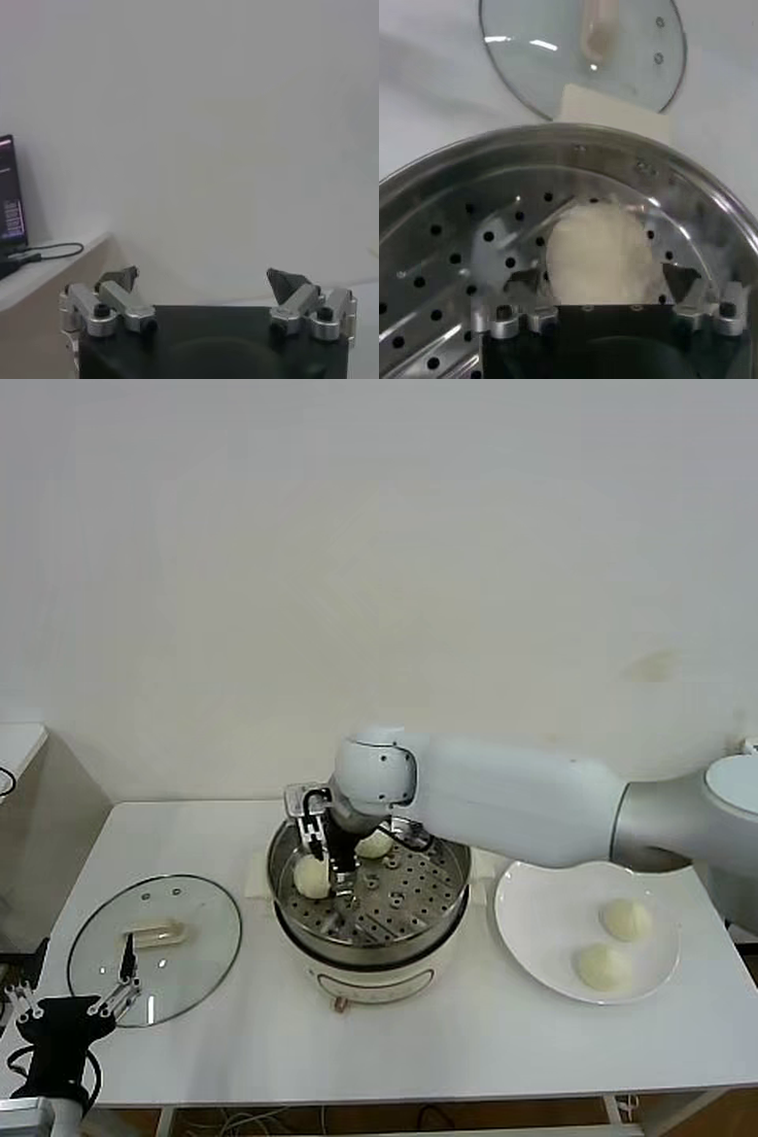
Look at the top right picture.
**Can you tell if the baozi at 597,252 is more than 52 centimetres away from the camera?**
no

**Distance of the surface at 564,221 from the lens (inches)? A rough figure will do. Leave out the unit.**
10

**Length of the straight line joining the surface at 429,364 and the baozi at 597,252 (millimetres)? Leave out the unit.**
129

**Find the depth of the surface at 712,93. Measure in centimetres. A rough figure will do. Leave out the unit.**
49

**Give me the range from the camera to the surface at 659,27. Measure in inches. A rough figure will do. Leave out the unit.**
19

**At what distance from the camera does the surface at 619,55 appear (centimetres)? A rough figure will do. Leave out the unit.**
46

